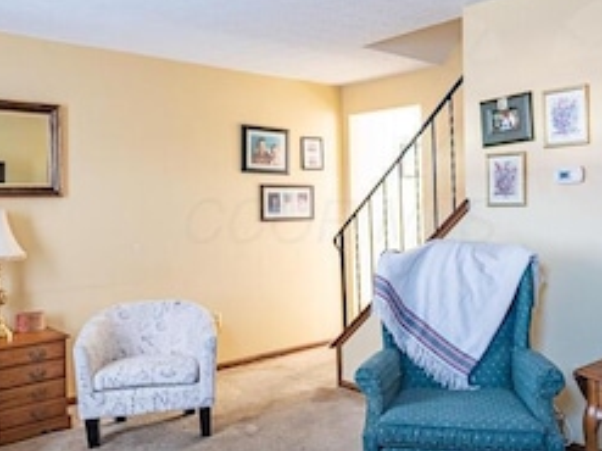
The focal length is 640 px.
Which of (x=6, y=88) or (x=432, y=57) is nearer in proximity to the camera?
(x=6, y=88)

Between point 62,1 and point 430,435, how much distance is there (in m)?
2.92

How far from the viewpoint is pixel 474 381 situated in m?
2.82

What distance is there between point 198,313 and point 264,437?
842 mm

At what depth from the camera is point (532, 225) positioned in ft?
11.1

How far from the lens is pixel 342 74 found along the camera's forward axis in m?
5.50

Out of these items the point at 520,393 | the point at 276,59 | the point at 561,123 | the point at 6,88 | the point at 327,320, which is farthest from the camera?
the point at 327,320

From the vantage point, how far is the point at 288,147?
562 centimetres

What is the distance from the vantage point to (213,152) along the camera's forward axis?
5150mm

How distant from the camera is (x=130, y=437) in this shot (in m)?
3.72

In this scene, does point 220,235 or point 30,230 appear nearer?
point 30,230

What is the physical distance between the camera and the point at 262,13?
149 inches

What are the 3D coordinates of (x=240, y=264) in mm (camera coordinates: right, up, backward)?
(-486, -316, -5349)

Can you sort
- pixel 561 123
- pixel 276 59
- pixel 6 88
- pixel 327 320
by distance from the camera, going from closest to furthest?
1. pixel 561 123
2. pixel 6 88
3. pixel 276 59
4. pixel 327 320

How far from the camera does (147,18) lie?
3864 mm

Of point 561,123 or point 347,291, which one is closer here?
point 561,123

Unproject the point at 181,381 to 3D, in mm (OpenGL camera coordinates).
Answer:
(-651, -861, -3628)

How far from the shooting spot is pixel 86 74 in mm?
4507

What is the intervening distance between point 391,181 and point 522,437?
13.1ft

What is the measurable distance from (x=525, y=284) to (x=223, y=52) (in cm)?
287

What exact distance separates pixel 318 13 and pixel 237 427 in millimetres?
2478

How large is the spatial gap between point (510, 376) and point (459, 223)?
1195 millimetres

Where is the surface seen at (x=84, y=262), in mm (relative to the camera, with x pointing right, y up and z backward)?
(-1473, -246, -4520)
